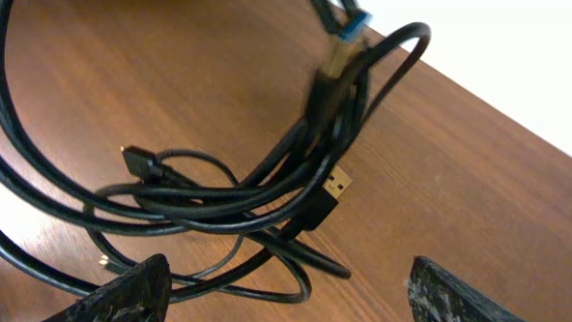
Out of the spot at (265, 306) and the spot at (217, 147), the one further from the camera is the spot at (217, 147).
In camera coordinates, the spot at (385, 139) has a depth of 494 millimeters.
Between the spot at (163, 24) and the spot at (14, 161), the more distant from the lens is the spot at (163, 24).
